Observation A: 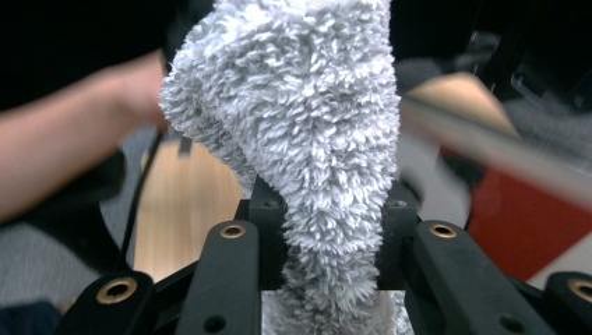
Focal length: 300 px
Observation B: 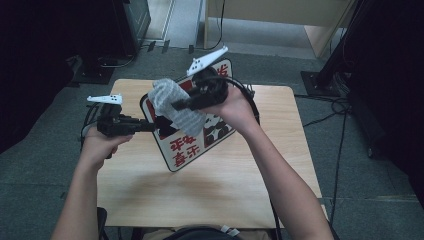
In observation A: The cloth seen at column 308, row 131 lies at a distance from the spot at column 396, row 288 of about 5.0 cm.
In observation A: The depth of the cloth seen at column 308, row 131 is 7.6 cm.
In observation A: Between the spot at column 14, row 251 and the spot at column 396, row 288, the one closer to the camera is the spot at column 396, row 288.
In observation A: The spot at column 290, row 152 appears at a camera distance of 7.8 cm.
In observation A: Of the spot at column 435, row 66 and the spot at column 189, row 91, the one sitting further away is the spot at column 435, row 66.
